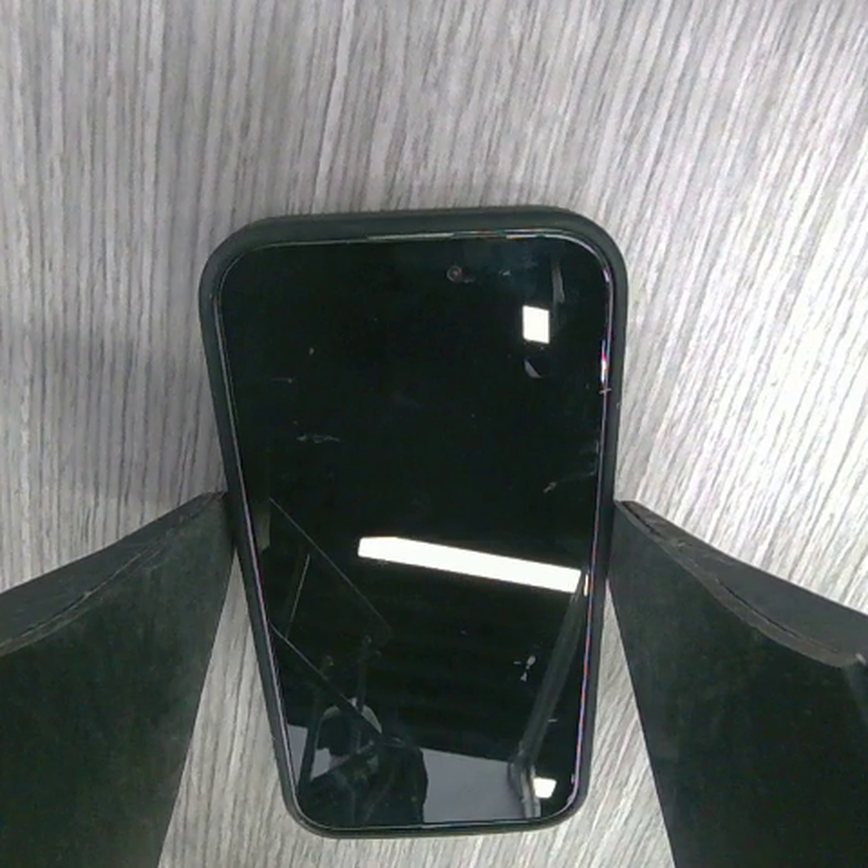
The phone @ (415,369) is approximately 8 cm in width.
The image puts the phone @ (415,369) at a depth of 13 cm.
